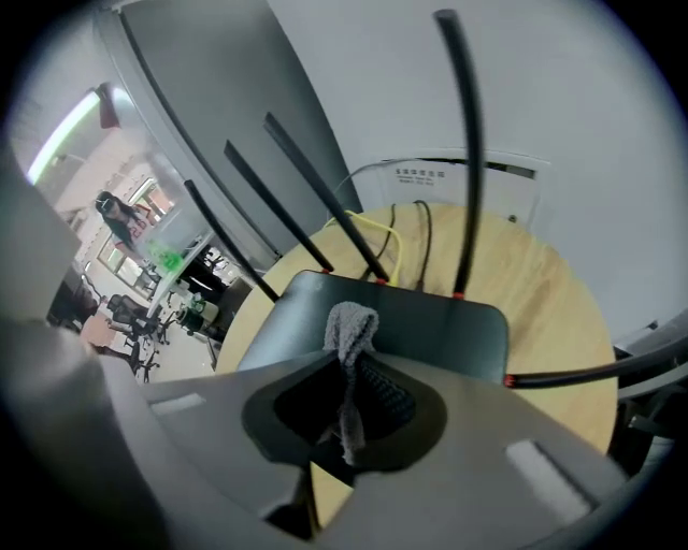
The surface at (382,314) appears at a camera distance of 0.146 meters.
Relative to the camera, the grey cloth seen at (349,331) sits at a depth of 0.099 meters.
Between the surface at (479,307) and the surface at (297,232), the lens is nearest to the surface at (479,307).
The distance separating the surface at (346,288) and the grey cloth seen at (349,331) is roughly 0.082 meters.
The camera's distance to the surface at (317,344) comes out to 0.149 meters.
A straight line from the surface at (317,344) to the surface at (479,307) would be 0.152 meters long.
The depth of the surface at (392,142) is 0.266 meters.
